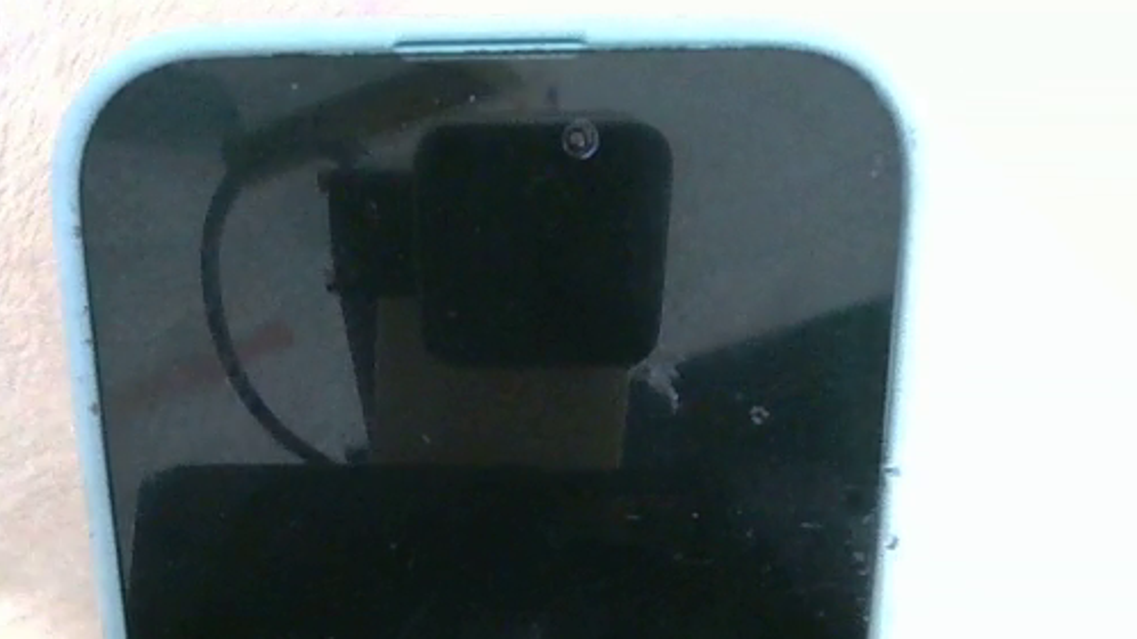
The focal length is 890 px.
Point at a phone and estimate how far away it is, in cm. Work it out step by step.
Pixel: (482, 338)
Edge pixels: (90, 511), (886, 511)
Size in the image = 886 − 90 = 796 px
Real size ≈ 7.2 cm
Distance = focal length × real size ÷ size in the image = 890 × 7.2 ÷ 796 = 8.1 cm
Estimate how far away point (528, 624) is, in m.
0.082
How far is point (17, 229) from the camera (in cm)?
11.0
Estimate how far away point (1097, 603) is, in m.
0.145
